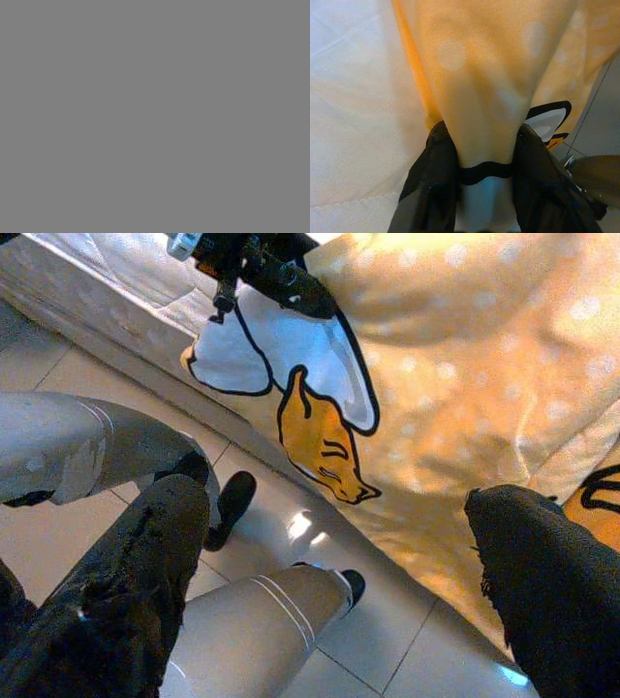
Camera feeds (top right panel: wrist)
Which is closest to the camera between the surface at x=397, y=67 and the fabric at x=485, y=97? Answer: fabric at x=485, y=97
What's the depth to the surface at x=349, y=66? [cm] Answer: 8.8
Which of the two, the surface at x=324, y=202 or the surface at x=446, y=56, is further from the camera? Answer: surface at x=324, y=202
What distance is the surface at x=413, y=100 from the camera at? [cm] Answer: 9.4
Find the real distance, not the image one, between the surface at x=397, y=67 and the fabric at x=485, y=97. [cm] Answer: 5.1
